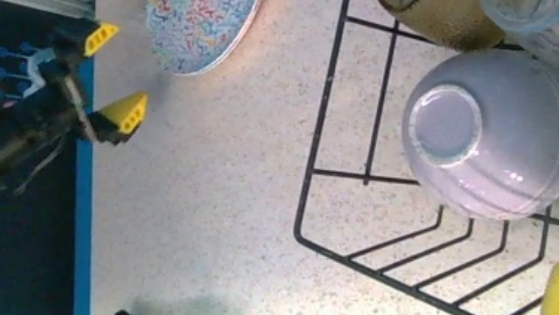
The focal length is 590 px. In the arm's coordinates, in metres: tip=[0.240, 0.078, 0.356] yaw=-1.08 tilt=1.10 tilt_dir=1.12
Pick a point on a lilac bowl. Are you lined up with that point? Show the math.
Lilac bowl: at (491, 130)
Where the gripper would land, going straight down: right of the picture
Gap right in the picture ≈ -0.084 m
Gap up in the picture ≈ 0.085 m
Picture right, in the arm's axes = (cos(yaw), sin(yaw)) = (cos(-1.08), sin(-1.08)) = (0.471, -0.882)
Picture up, in the arm's axes = (-sin(yaw), cos(yaw)) = (0.882, 0.471)
Move = gap right * picture right + gap up * picture up = -0.084 * (0.471, -0.882) + 0.085 * (0.882, 0.471) = (0.035, 0.114) m
New position = tip + move = (0.240, 0.078) + (0.035, 0.114) = (0.275, 0.192) m
Distance to move = sqrt(0.035^2 + 0.114^2) = 0.119 m
Lined up (within 0.02 m)? 0.119 >= 0.02, so no
